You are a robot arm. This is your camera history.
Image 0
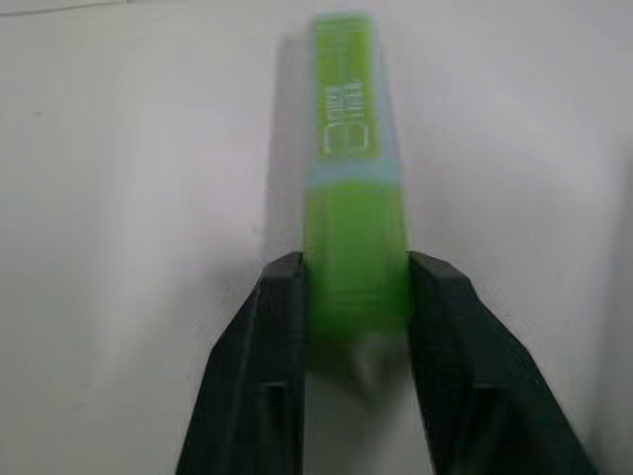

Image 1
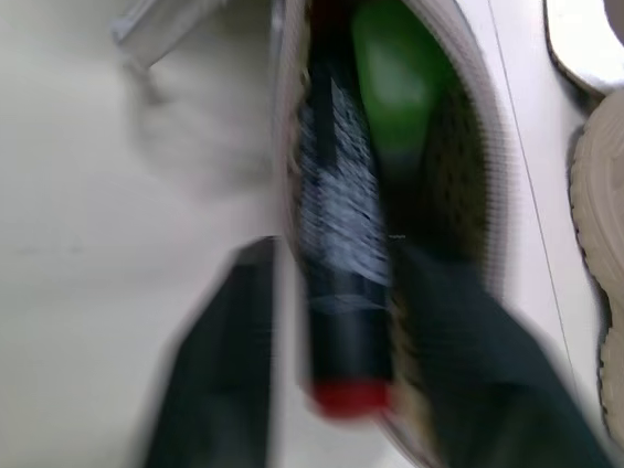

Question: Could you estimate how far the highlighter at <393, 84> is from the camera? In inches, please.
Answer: I'd say 4.2 inches.

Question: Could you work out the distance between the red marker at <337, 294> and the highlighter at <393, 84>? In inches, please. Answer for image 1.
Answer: It comes to 2.1 inches.

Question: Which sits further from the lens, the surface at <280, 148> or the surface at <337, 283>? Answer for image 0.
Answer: Farther: the surface at <280, 148>

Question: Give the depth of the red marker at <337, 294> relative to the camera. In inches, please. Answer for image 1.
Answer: Its depth is about 3.7 inches.

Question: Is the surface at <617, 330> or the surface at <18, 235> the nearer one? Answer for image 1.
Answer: The surface at <18, 235> is nearer.

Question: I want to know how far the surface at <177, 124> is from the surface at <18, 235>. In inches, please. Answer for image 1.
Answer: It's about 2.3 inches.

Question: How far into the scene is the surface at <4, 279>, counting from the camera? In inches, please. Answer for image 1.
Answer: 4.1 inches from the camera.

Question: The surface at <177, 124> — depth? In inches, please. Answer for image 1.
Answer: The surface at <177, 124> sits about 5.5 inches away.

